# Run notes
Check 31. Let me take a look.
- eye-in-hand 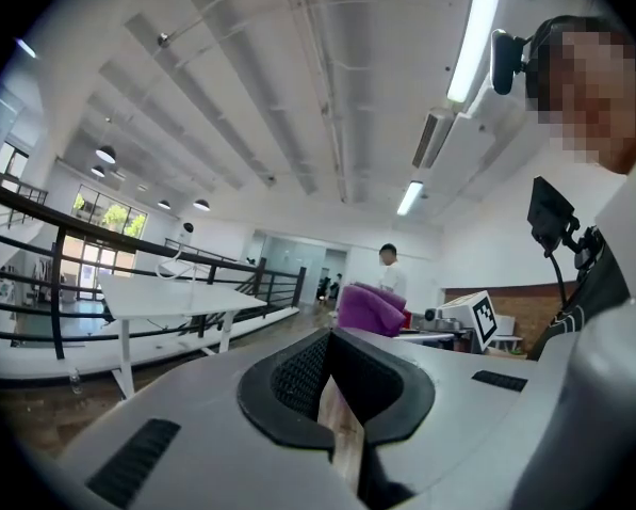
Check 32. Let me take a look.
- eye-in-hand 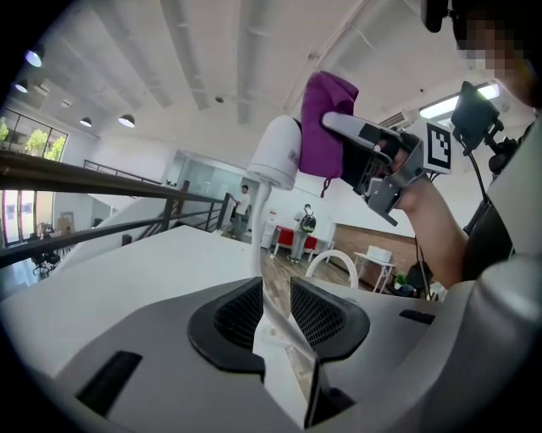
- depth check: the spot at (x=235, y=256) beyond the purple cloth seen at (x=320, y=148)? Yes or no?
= Yes.
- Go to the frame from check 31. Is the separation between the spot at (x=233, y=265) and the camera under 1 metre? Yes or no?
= No.
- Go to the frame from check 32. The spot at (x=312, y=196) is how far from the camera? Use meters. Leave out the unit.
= 4.82
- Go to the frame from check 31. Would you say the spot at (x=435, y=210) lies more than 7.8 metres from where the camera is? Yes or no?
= No.
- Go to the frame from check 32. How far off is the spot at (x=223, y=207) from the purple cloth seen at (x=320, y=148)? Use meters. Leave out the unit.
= 4.25
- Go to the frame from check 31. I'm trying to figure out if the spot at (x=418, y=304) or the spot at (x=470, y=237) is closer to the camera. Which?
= spot at (x=470, y=237)
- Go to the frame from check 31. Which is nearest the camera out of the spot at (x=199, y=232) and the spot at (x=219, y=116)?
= spot at (x=219, y=116)
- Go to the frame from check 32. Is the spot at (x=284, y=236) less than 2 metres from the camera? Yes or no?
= No.
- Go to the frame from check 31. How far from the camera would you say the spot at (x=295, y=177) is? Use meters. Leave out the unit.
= 4.69
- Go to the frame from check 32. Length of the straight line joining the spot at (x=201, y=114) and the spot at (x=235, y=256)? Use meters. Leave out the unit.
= 5.44
